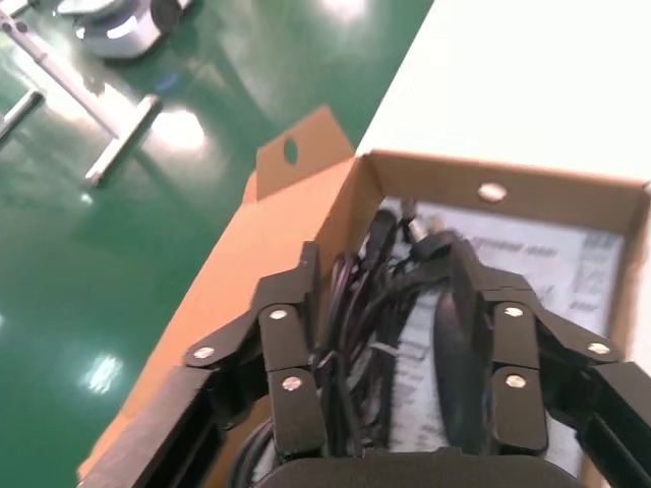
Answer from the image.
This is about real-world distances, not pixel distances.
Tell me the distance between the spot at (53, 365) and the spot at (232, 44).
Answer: Roughly 1.54 m in a straight line.
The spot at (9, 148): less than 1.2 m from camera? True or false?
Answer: false
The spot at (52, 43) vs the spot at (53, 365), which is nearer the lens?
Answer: Going with the spot at (53, 365).
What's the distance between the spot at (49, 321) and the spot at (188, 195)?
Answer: Just about 0.60 m.
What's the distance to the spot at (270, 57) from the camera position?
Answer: 1.98 m or so.
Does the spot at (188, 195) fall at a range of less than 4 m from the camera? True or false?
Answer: true
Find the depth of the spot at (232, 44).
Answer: About 2.11 m.
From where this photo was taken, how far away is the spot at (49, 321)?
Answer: It's about 1.48 m away.
